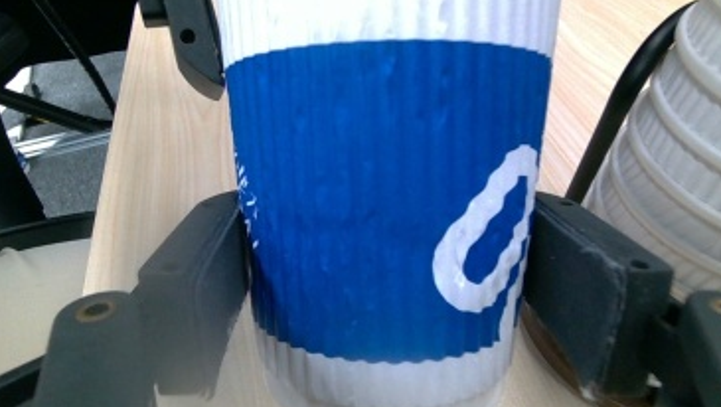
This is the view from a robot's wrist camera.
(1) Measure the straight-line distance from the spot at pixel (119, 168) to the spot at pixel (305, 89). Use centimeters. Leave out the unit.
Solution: 26.9
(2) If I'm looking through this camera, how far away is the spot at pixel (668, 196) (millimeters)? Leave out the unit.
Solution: 123
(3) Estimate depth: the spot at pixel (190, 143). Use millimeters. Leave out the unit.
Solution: 296
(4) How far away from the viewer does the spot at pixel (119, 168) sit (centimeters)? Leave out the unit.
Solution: 28.4
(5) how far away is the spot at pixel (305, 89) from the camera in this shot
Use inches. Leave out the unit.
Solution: 2.5
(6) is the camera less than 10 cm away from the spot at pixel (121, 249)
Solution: No
